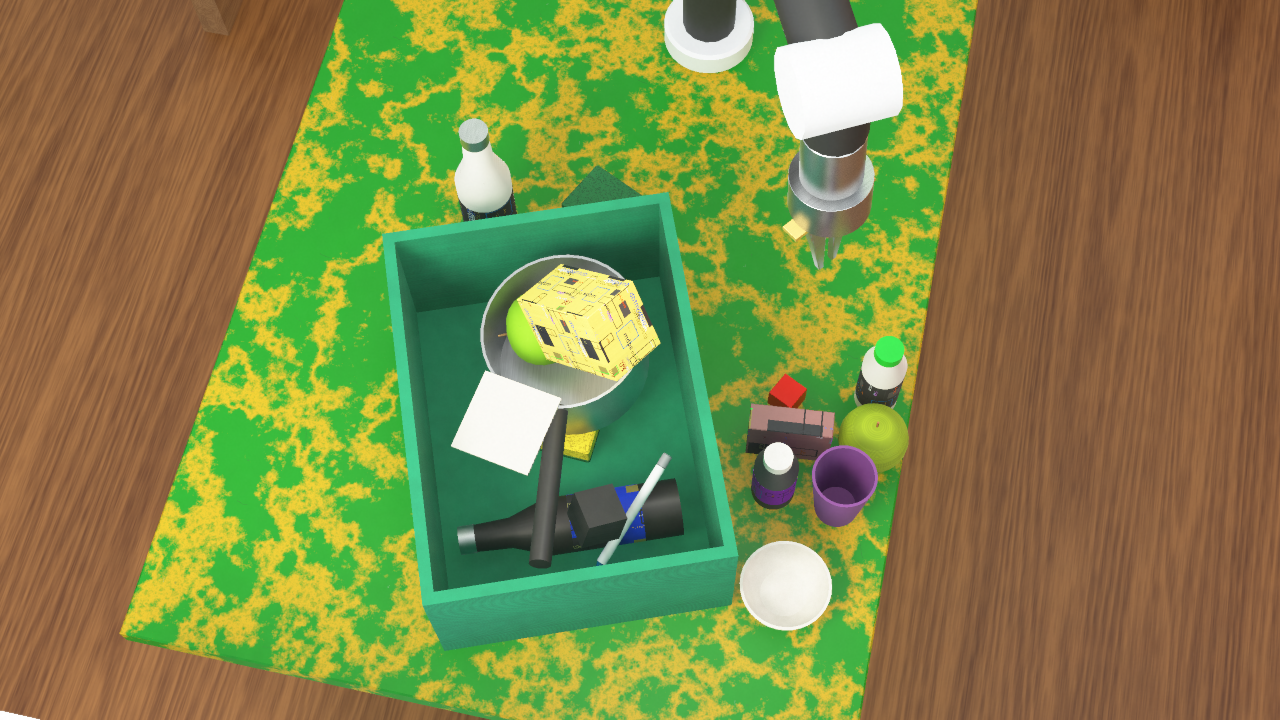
the block @ [596, 515] camera range (metres) = 1.63
line length the bowl @ [785, 585] to the bottle @ [482, 176] (metres) = 0.53
the bowl @ [785, 585] z-depth (metres) = 1.71
sensor-to-spot at pixel [558, 390] distance (metres) = 1.76
line length the spot at pixel [243, 250] to the block @ [596, 515] (metres) = 1.45
